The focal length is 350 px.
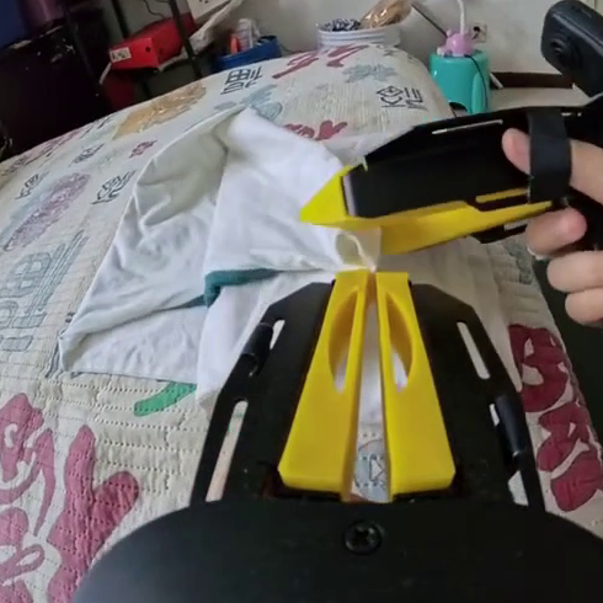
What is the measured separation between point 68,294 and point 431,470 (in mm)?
470

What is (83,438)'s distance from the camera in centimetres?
27.8

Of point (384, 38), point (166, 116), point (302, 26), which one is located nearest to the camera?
point (166, 116)

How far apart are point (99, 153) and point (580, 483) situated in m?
0.94

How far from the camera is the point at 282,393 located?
0.267 feet

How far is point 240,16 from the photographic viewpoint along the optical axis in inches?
59.66

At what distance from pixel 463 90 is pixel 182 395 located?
1.90 meters

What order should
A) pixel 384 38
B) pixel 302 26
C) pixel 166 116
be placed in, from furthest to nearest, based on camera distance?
pixel 302 26
pixel 384 38
pixel 166 116

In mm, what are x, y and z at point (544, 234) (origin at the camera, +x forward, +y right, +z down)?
(128, 109, -29)

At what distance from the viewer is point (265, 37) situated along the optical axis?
1.57m

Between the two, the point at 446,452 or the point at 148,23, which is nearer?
the point at 446,452

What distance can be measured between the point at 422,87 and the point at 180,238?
50.0cm

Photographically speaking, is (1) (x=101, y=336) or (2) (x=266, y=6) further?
(2) (x=266, y=6)

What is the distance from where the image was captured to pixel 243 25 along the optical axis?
57.28 inches

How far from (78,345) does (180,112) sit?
22.82 inches

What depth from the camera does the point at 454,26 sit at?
143.3 cm

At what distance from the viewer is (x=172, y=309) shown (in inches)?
13.37

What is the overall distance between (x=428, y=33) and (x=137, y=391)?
2.15m

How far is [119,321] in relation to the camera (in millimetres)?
344

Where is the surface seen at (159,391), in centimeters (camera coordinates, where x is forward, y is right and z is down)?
(28.9, -12.5, 7.9)

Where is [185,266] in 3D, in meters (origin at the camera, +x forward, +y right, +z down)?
(0.352, -0.121, -0.034)

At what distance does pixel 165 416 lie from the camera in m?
0.27
